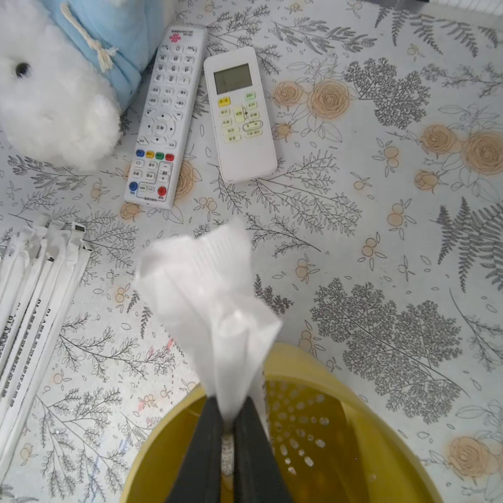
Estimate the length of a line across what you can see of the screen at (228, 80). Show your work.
Actual span ≈ 3.6 cm
Edge pixels: (215, 84), (250, 74)
Span in the image = sqrt((250 - 215)^2 + (84 - 74)^2) = 36 px
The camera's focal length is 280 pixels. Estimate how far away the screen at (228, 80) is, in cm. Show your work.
Distance from the camera = focal length * actual span / span in the image = 280 * 3.6 / 36 = 28.0 cm
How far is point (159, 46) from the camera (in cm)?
29.1
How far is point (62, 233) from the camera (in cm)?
29.2
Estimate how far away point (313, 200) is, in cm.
26.6
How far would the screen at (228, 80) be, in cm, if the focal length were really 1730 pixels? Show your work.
Distance from the camera = focal length * actual span / span in the image = 1730 * 3.6 / 36 = 173.0 cm
